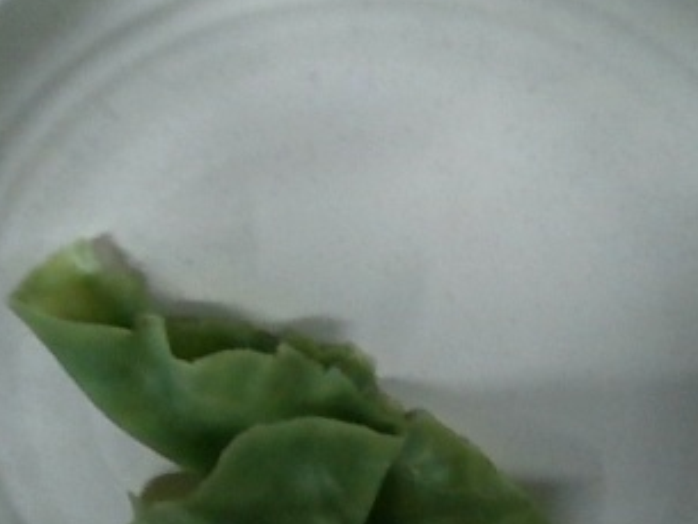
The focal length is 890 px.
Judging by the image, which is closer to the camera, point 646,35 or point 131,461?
point 646,35

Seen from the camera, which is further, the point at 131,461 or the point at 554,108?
the point at 131,461

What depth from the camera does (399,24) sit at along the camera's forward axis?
0.456 feet

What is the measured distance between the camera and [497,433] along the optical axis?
0.17 meters

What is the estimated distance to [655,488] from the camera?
0.17 metres

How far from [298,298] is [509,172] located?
0.141ft

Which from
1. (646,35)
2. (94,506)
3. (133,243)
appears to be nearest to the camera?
(646,35)

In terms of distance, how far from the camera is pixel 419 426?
16.3cm

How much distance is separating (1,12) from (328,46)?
4.9 centimetres

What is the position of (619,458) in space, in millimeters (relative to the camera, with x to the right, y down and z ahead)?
(51, 38, 169)

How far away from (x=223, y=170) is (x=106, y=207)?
0.072 feet

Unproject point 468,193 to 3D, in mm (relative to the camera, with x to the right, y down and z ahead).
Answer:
(20, -11, 151)

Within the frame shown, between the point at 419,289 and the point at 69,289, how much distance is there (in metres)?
0.06

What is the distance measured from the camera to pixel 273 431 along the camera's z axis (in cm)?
15.2

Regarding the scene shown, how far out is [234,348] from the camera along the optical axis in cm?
16.0

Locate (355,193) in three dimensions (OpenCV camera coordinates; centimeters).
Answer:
(0.1, -1.2, 15.2)

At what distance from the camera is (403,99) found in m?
0.14

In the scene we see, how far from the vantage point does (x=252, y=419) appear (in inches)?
6.17

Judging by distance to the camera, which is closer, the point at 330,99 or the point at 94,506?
the point at 330,99

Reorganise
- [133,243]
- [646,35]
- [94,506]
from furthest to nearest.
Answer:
[94,506] → [133,243] → [646,35]

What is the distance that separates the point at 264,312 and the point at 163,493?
0.04 m

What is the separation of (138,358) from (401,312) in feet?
0.15

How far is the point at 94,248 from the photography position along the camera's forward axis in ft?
0.51
